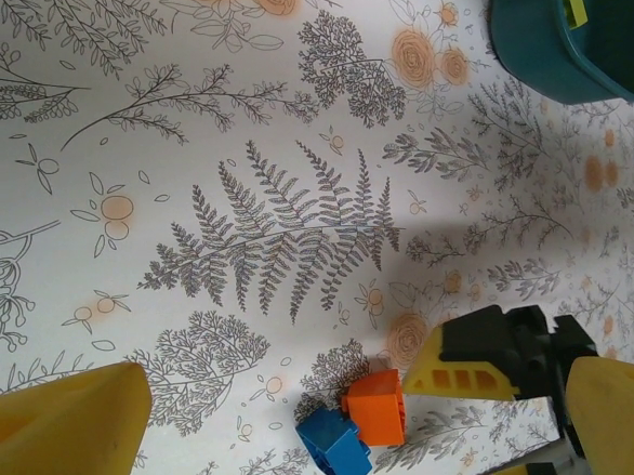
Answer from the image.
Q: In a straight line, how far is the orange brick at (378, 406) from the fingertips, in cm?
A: 16.2 centimetres.
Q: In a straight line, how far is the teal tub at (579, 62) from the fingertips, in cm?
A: 29.8 centimetres.
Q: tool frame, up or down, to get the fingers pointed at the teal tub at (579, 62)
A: Up.
